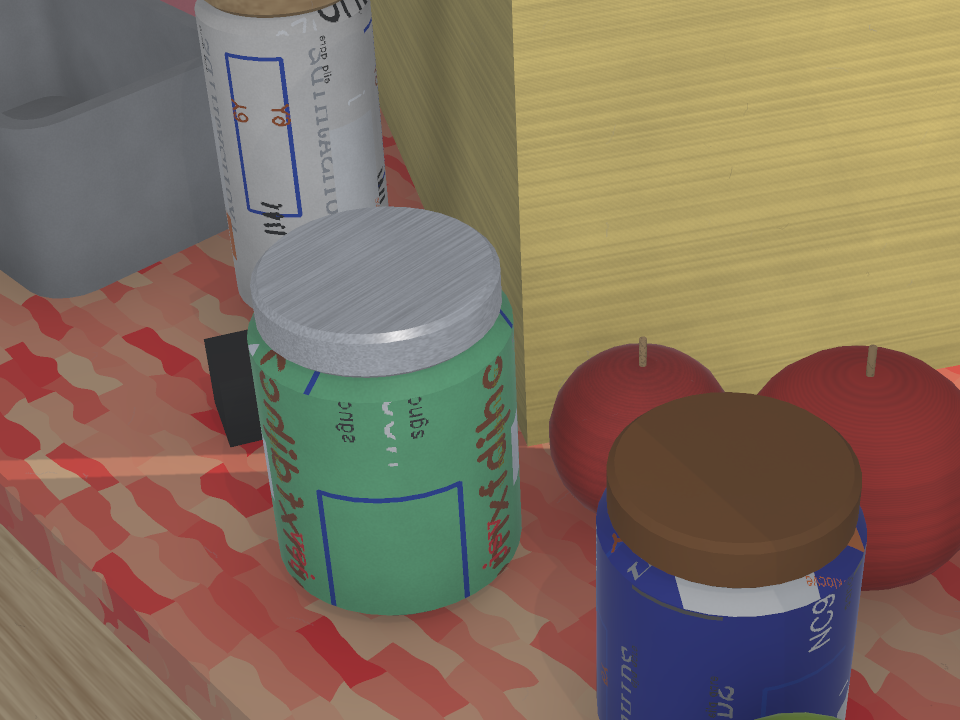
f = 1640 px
- What is the depth value of the jar at (727, 563), in centimetres?
= 40.1
- Tell me the distance between the camera and the point at (70, 252). Answer in centimetres.
= 66.8
- how much deeper in the frame is the point at (759, 61) than the point at (829, 678)
Answer in centimetres.
= 8.7
